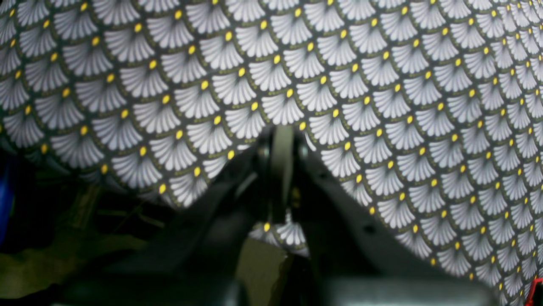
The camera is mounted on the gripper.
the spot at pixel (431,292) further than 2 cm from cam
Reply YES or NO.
YES
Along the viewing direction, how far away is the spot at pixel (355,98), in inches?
7
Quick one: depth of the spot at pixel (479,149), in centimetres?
19
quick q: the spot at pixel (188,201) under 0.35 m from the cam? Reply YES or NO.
YES
